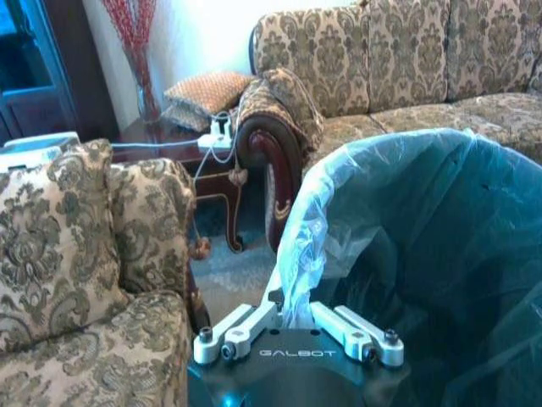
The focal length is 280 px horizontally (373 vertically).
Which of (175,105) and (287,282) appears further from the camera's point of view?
(175,105)

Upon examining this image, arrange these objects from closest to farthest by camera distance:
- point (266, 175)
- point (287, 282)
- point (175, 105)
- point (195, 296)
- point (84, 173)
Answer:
point (287, 282) → point (84, 173) → point (195, 296) → point (266, 175) → point (175, 105)

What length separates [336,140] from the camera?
1486mm

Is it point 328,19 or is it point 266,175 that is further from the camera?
point 328,19

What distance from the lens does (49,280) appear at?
0.721 metres

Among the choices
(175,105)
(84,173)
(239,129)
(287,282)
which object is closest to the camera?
(287,282)

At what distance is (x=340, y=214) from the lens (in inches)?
8.57

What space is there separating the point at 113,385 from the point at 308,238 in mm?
656

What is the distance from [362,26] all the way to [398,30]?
231 mm

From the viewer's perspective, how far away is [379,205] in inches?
9.04

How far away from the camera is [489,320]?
0.236m

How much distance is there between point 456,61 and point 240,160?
149.6 cm

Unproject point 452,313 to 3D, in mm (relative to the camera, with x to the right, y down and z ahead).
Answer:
(166, 76, 254)

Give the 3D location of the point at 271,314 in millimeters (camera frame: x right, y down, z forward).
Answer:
(-2, 47, 156)

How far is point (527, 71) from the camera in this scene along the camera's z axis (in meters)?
1.758

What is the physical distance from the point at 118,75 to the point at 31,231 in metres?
1.620

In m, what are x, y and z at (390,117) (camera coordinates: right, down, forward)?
(0.711, -0.404, 1.689)

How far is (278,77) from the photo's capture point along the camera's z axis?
140.8 centimetres

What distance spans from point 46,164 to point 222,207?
2.755 ft

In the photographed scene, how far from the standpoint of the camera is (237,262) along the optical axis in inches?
61.83

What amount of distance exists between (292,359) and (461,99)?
214.8cm

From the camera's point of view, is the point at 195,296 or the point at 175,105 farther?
the point at 175,105

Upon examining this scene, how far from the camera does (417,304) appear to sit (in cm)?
26.7
